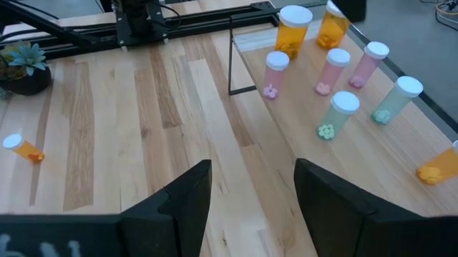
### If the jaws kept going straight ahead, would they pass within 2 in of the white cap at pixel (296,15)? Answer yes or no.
no

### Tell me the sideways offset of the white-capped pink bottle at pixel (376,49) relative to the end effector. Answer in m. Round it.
right: 0.17

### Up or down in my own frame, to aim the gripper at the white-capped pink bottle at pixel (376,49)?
up

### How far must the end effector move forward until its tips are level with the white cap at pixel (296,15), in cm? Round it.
26

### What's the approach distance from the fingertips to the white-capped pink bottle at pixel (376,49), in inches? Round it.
8

